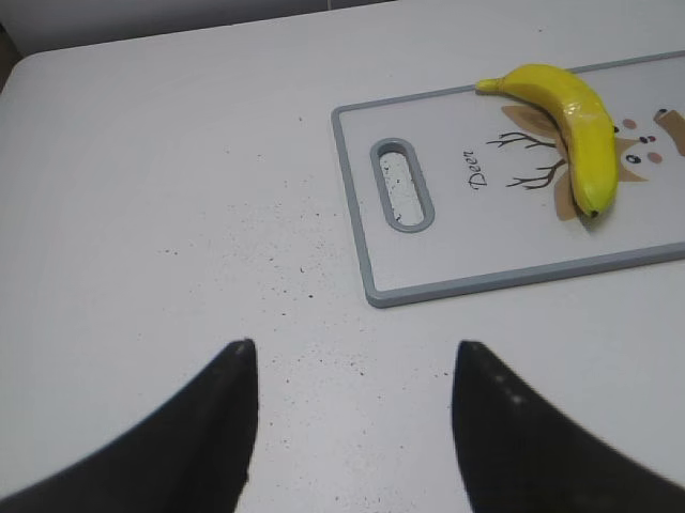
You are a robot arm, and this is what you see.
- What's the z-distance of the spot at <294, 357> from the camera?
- The spot at <294, 357> sits 14.3 in from the camera.
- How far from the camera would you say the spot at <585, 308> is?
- The camera's distance to the spot at <585, 308> comes out to 14.5 in.
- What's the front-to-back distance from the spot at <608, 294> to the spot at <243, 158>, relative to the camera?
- The spot at <243, 158> is farther from the camera than the spot at <608, 294> by 4.6 in.
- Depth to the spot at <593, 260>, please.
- The z-distance from the camera to the spot at <593, 260> is 15.1 in.
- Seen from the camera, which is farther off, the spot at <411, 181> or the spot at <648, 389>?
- Ranking the spot at <411, 181> and the spot at <648, 389> by depth, the farther comes out as the spot at <411, 181>.
